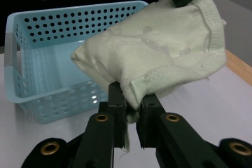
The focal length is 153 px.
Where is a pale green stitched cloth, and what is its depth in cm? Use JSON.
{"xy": [156, 52], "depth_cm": 9.9}
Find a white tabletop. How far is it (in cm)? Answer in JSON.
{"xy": [213, 115], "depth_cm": 27.0}
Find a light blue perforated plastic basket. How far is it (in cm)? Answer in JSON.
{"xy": [54, 45], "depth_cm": 35.5}
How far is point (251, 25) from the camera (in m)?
1.086
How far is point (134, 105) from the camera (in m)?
0.087
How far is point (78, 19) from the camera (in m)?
0.334
